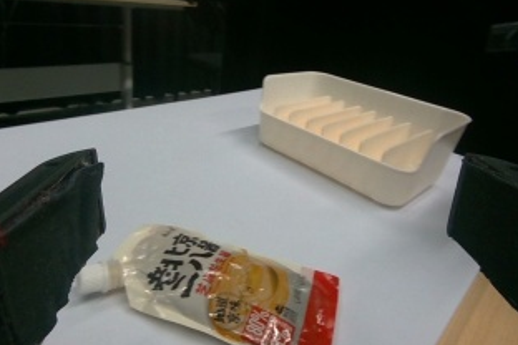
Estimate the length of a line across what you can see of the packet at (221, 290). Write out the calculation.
True span ≈ 16.0 cm
Edge pixels: (113, 257), (334, 326)
Apparent span = √((334 - 113)² + (326 - 257)²) = 232 px
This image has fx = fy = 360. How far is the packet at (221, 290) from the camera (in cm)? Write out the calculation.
Distance = focal length · true span / apparent span = 360 · 16.0 / 232 = 24.8 cm
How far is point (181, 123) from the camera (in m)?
0.553
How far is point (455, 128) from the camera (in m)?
0.390
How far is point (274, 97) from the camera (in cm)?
51.4
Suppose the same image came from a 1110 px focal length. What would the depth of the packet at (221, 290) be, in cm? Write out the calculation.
Distance = focal length · true span / apparent span = 1110 · 16.0 / 232 = 76.6 cm
